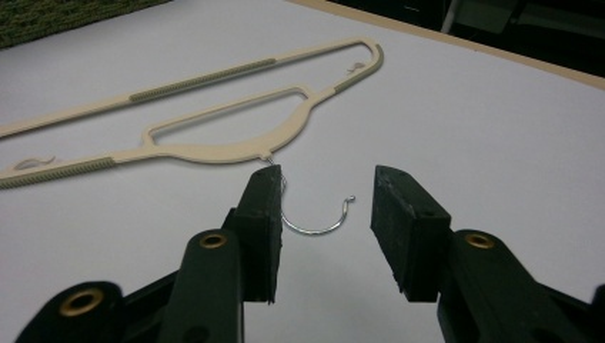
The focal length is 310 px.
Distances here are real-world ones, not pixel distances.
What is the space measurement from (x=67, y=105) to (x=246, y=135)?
0.557ft

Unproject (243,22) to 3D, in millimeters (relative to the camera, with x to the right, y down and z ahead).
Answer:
(-81, -205, 426)

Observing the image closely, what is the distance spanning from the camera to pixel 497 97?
1.042ft

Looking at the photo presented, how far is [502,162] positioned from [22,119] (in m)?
0.406

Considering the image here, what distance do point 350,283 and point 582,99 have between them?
1.098ft

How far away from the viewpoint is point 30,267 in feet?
0.578

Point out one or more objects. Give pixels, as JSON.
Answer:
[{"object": "wire hook", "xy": [314, 232]}]

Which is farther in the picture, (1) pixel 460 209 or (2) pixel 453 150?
(2) pixel 453 150

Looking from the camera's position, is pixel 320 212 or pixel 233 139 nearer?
pixel 320 212

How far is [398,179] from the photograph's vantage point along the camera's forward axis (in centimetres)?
9.2

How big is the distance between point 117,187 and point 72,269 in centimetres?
6.1

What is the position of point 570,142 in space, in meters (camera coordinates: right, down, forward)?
(0.239, -0.026, 0.275)

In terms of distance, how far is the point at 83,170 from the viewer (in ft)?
0.738

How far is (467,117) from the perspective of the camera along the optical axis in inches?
11.53

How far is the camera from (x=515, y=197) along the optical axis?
228 millimetres

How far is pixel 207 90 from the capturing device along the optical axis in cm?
30.5

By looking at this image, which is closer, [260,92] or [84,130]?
[84,130]

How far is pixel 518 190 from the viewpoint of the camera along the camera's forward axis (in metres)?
0.232
